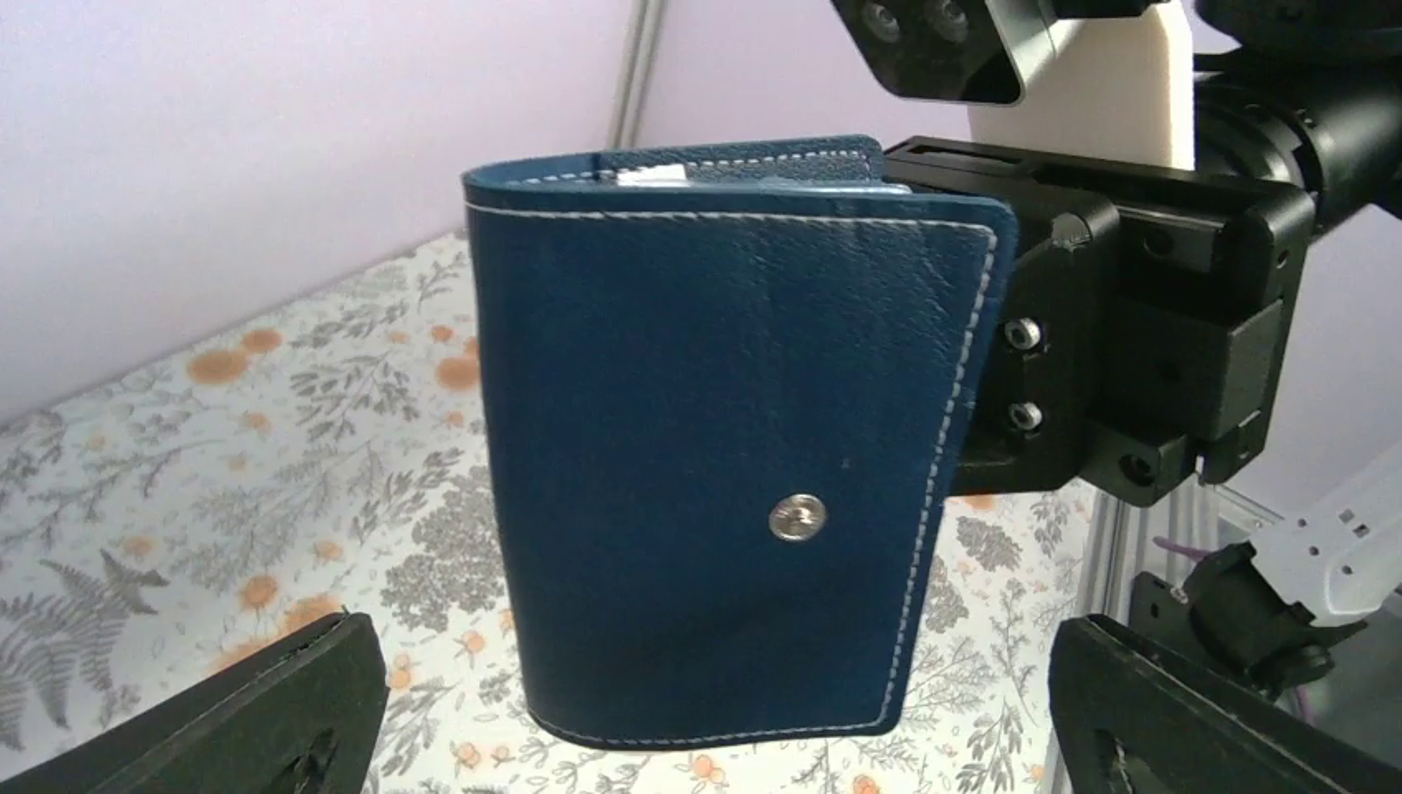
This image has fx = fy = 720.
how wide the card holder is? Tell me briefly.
7.4 cm, roughly.
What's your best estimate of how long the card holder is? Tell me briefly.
About 11.1 cm, I think.
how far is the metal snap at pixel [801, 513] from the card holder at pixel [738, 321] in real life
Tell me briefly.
Looks like 3.5 cm.
